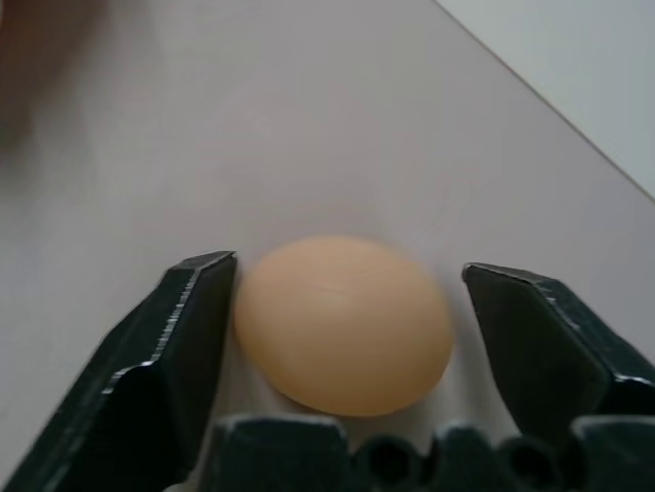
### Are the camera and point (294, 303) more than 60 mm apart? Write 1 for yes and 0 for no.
1

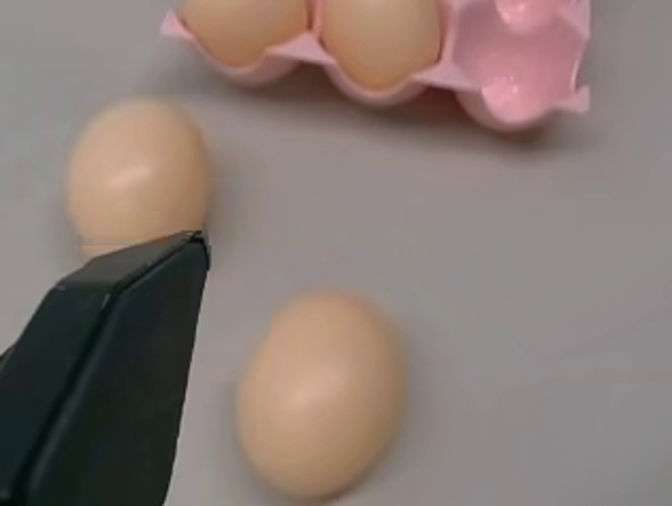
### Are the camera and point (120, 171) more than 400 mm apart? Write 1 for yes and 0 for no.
0

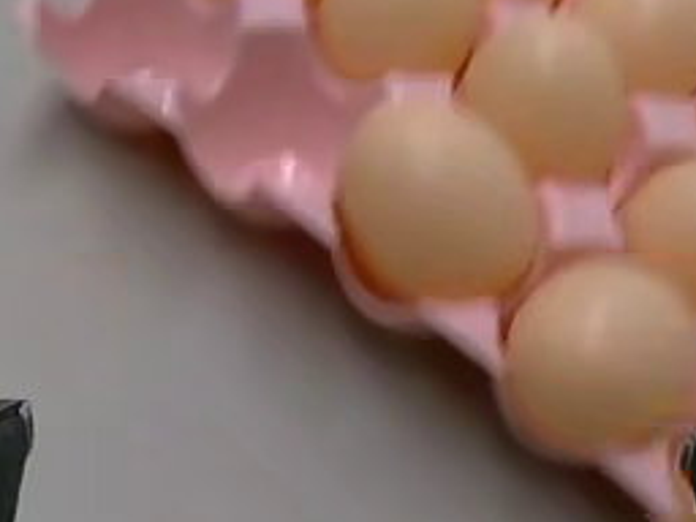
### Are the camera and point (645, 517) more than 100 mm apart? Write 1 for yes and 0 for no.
1

